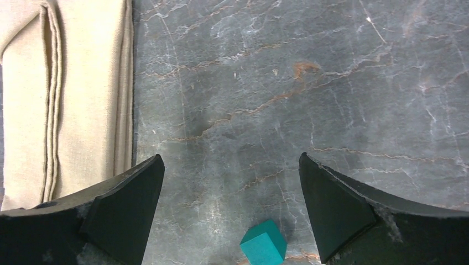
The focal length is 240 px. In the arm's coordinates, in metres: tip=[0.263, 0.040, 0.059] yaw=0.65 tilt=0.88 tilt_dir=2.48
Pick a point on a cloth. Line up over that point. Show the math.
Cloth: pixel (67, 37)
Spot straight below the gripper: (250, 150)
Offset right in the picture ≈ -0.194 m
Offset up in the picture ≈ 0.112 m
Picture right, in the arm's axes = (cos(yaw), sin(yaw)) = (cos(0.65), sin(0.65)) = (0.796, 0.605)
Picture up, in the arm's axes = (-sin(yaw), cos(yaw)) = (-0.605, 0.796)
Move = offset right × picture right + offset up × picture up = -0.194 × (0.796, 0.605) + 0.112 × (-0.605, 0.796) = (-0.222, -0.028) m
Target = tip + move = (0.263, 0.040) + (-0.222, -0.028) = (0.041, 0.012) m
Length of the move = √((-0.222)² + (-0.028)²) = 0.224 m
Lined up to begin with (within 0.02 m)? 0.224 ≥ 0.02, so no
